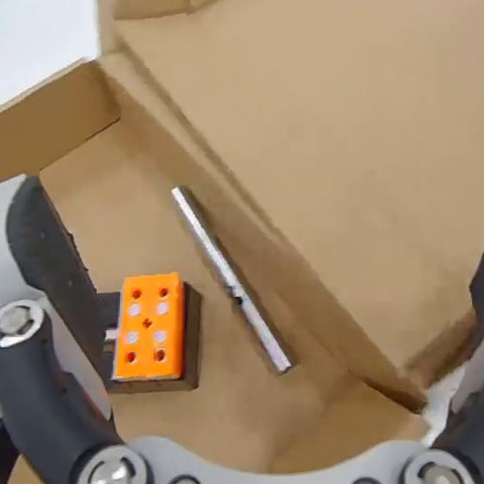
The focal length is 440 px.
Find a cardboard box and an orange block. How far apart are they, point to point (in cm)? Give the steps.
Cardboard box: at (384, 73), depth ~ 30.5 cm
Orange block: at (152, 349), depth ~ 23.3 cm
Gap across the image ~ 21.8 cm
Depth gap = 30.5 - 23.3 = 7.2 cm
Total distance = sqrt(gap across the image**2 + depth gap**2) = sqrt(21.8**2 + 7.2**2) = 23.0 cm
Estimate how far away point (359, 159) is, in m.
0.276
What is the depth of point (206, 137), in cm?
27.0
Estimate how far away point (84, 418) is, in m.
0.071
